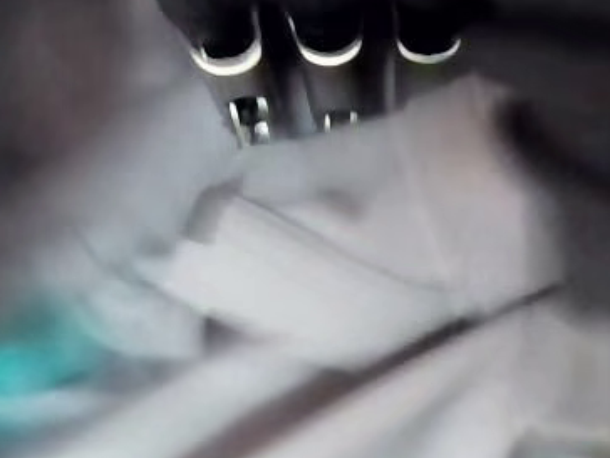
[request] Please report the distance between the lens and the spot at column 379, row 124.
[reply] 10.3 centimeters.
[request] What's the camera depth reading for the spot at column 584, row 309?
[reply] 10.2 centimeters.
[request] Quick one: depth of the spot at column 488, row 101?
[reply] 8.8 centimeters.
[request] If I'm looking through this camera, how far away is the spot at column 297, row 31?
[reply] 8.2 centimeters.
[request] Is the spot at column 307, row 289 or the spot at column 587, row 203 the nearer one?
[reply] The spot at column 587, row 203.
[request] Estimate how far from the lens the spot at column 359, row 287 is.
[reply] 10.8 centimeters.
